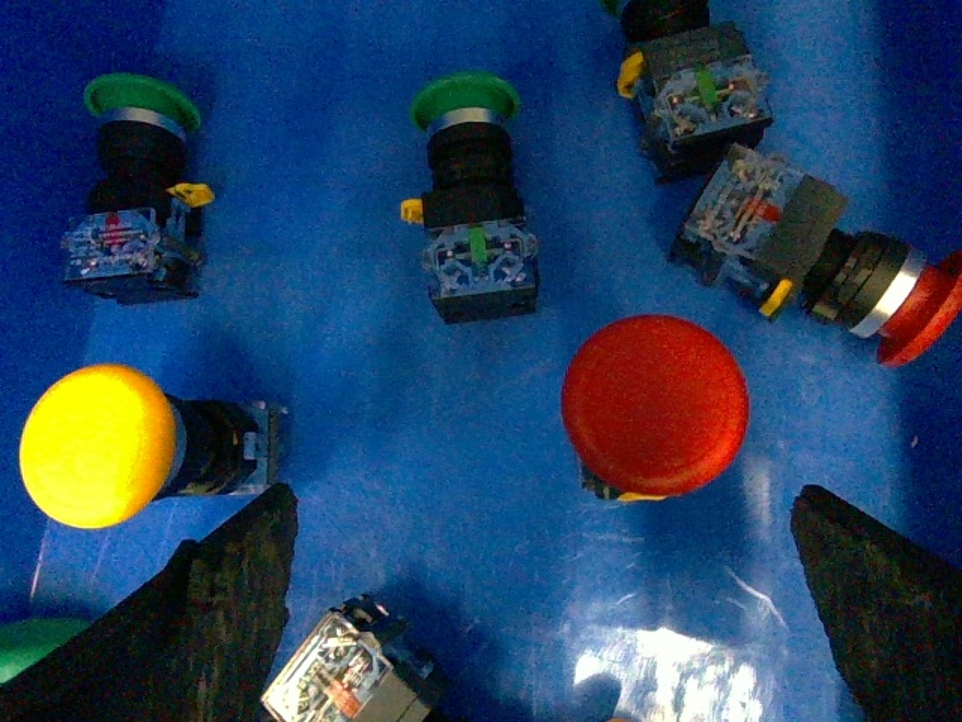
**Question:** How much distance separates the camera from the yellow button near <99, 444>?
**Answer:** 130 mm

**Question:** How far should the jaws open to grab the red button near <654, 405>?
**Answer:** 36 mm

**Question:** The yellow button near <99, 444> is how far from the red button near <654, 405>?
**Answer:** 118 mm

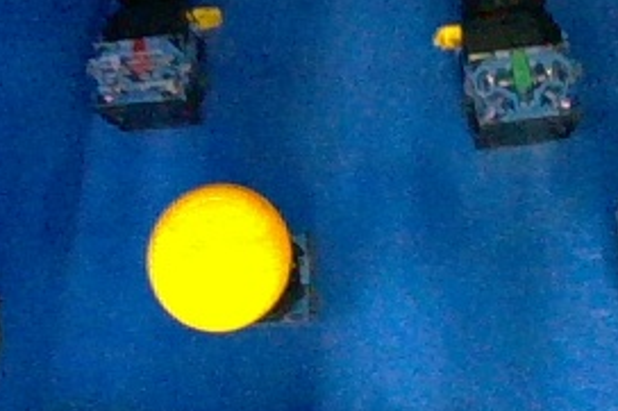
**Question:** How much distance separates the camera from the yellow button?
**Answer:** 228 mm

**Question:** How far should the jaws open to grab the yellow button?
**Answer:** 38 mm

